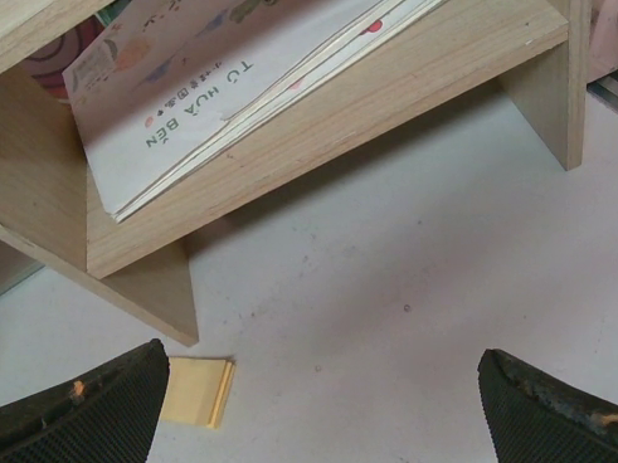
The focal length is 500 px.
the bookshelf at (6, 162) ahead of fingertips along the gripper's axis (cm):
16.0
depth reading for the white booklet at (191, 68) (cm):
32.6
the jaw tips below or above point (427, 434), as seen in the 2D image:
above
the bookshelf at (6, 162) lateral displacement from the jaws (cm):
18.6 to the left
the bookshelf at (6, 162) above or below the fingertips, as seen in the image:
above
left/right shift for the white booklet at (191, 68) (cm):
9.1 to the left
